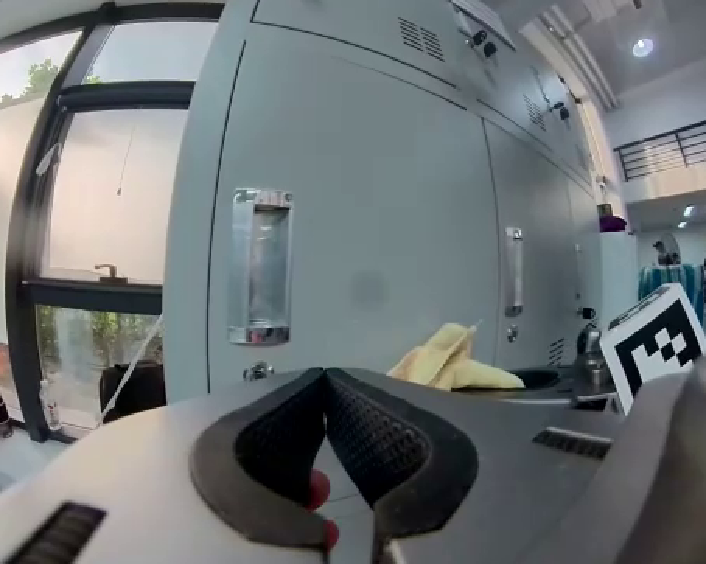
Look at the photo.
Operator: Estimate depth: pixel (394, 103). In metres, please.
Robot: 0.189 m.
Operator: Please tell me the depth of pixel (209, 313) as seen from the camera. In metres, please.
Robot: 0.134 m.
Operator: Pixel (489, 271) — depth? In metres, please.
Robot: 0.246 m.
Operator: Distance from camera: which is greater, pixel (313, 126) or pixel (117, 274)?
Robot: Pixel (117, 274).
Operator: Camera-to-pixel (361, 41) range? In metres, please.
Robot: 0.174 m.
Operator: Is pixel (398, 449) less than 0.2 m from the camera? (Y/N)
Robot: Y.
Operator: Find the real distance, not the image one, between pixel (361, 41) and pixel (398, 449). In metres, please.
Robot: 0.322 m.
